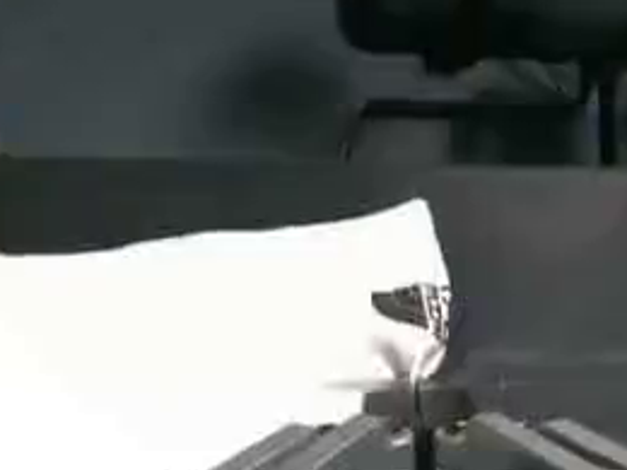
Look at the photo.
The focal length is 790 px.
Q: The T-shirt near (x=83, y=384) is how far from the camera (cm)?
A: 24.0 cm
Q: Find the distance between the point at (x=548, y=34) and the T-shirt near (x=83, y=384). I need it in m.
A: 1.189 m
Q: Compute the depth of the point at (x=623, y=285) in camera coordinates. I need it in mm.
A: 249 mm
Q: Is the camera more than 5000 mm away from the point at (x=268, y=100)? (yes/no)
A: no
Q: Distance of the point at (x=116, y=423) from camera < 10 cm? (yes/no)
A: no
